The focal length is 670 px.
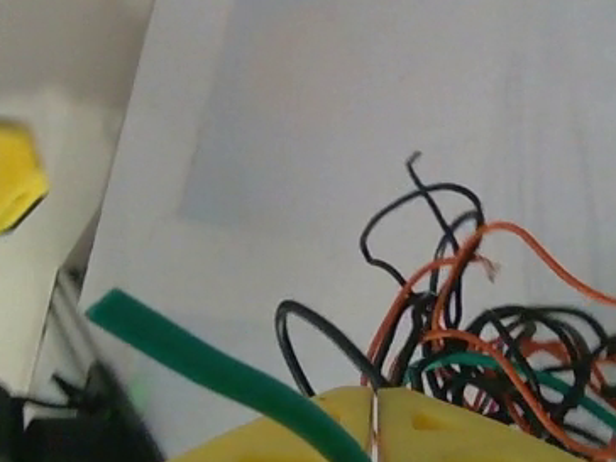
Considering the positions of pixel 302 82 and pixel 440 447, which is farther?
pixel 302 82

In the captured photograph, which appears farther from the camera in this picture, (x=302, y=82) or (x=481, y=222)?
(x=302, y=82)

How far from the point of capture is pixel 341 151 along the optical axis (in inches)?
13.71

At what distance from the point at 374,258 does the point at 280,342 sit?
0.233ft

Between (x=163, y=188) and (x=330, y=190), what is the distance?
9.70 inches

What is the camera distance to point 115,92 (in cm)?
76.7

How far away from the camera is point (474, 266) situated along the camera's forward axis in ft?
0.848

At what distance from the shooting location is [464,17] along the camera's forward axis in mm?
281

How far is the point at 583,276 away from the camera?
0.709 feet

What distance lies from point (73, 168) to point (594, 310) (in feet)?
2.203

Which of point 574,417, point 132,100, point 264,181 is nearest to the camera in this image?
point 574,417

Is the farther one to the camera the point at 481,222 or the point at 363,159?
the point at 363,159

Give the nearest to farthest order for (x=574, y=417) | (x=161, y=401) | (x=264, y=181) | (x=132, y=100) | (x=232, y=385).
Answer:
1. (x=232, y=385)
2. (x=574, y=417)
3. (x=264, y=181)
4. (x=161, y=401)
5. (x=132, y=100)

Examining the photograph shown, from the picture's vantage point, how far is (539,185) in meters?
0.236

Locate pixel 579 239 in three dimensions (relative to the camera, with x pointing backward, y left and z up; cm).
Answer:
(-21.9, -9.2, -0.3)

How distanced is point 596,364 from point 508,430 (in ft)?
0.470

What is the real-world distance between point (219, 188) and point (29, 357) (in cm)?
46.9

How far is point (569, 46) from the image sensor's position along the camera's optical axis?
0.759 ft

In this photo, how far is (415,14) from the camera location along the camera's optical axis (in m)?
0.310

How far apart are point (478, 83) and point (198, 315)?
270 millimetres

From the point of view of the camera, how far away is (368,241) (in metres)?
0.318

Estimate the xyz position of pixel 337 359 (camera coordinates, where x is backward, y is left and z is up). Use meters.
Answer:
(-0.325, -0.015, -0.061)

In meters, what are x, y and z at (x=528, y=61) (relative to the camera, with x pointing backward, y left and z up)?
(-0.247, -0.086, 0.065)
